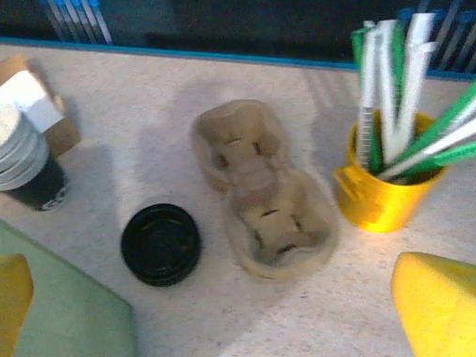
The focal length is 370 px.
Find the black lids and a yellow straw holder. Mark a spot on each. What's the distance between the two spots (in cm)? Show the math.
Black lids: pixel (162, 244), depth ≈ 42.3 cm
Yellow straw holder: pixel (386, 185), depth ≈ 33.2 cm
Gap in the image plane ≈ 23.0 cm
Depth gap = 42.3 - 33.2 = 9.1 cm
Total distance = sqrt(gap in the image plane^2 + depth gap^2) = sqrt(23.0^2 + 9.1^2) = 24.7 cm
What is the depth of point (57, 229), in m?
0.48
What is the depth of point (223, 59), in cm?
62.8
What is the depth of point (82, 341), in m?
0.27
